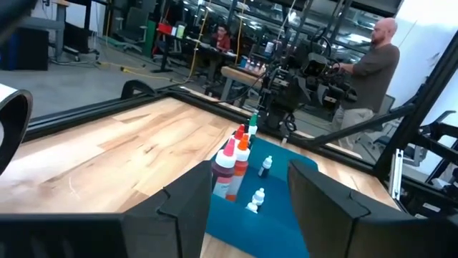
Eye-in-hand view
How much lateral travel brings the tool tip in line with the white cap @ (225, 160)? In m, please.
0.018 left
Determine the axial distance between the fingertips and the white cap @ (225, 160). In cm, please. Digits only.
18.4
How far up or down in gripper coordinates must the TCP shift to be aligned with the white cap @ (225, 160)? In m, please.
0.089 down
